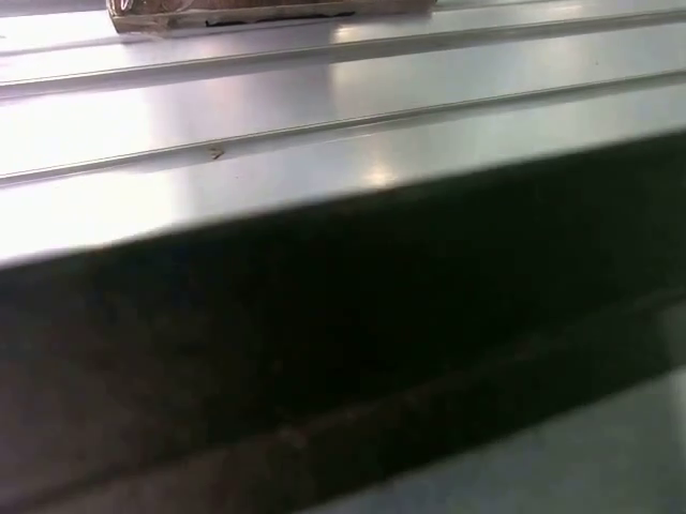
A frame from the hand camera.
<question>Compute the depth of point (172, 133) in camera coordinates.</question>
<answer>It's about 0.190 m away.</answer>
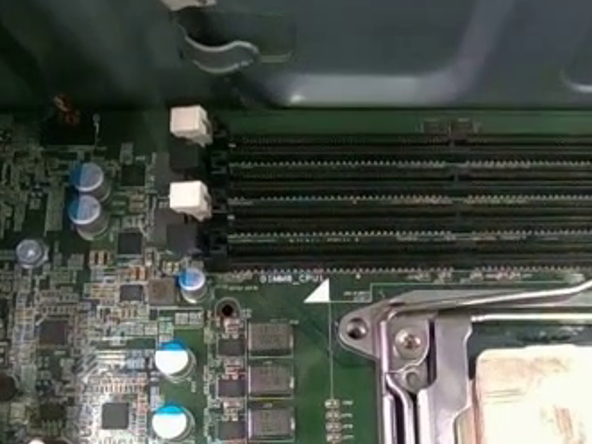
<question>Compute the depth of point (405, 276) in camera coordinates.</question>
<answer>It's about 0.182 m away.</answer>
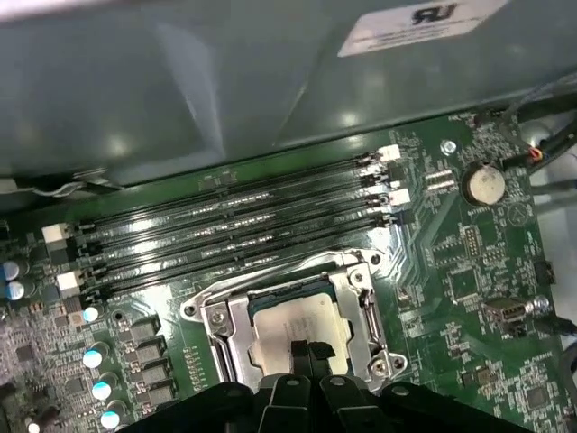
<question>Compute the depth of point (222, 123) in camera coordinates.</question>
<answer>It's about 0.106 m away.</answer>
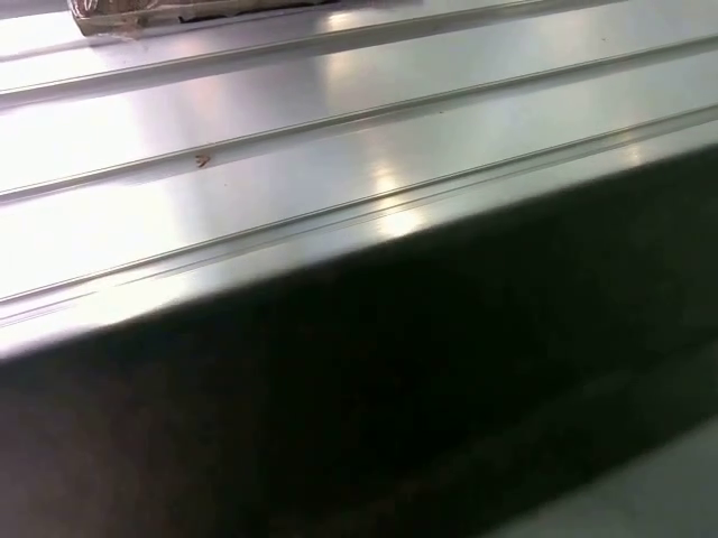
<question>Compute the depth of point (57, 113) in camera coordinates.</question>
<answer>It's about 0.175 m away.</answer>
